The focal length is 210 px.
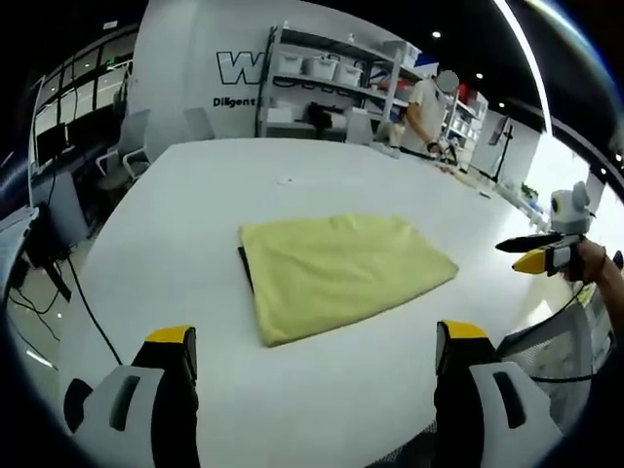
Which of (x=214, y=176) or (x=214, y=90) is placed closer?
(x=214, y=176)

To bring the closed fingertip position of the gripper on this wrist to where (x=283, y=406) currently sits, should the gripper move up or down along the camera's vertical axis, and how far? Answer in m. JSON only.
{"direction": "down", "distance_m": 0.112}

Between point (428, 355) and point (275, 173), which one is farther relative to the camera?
point (275, 173)

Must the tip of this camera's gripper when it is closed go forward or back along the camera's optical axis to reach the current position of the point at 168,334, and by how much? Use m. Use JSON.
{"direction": "back", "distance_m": 0.049}

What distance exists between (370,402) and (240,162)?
27.57 inches

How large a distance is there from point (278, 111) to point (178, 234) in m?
1.947

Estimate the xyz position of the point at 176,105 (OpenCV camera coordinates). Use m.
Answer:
(-1.601, -1.464, 1.624)

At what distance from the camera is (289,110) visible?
1859mm

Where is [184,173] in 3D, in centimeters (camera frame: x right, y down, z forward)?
(-40.0, -18.3, 51.7)

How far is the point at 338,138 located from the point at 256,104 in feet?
3.704

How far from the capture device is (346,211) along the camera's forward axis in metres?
0.460

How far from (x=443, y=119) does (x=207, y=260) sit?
1896mm

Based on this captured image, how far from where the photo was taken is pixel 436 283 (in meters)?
0.307

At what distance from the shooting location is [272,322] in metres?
0.216

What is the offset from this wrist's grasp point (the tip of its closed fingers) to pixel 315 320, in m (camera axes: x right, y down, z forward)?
(0.001, 0.052, 0.104)

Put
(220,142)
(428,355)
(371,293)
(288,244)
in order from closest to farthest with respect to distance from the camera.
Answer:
(428,355) → (371,293) → (288,244) → (220,142)

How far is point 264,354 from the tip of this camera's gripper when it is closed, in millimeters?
111

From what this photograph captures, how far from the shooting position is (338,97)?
249.6cm

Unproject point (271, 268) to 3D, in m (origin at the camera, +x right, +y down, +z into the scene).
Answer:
(-0.063, 0.049, 0.281)

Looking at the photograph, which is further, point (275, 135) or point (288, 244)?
point (275, 135)

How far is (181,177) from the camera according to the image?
19.13 inches

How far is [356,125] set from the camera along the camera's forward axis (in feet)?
6.784

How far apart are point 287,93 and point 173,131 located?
149.7cm

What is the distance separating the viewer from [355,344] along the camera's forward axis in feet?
0.691

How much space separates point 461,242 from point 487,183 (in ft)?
5.171

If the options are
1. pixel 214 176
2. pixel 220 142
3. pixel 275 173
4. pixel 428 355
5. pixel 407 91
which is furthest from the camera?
pixel 407 91

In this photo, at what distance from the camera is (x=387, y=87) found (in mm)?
2250
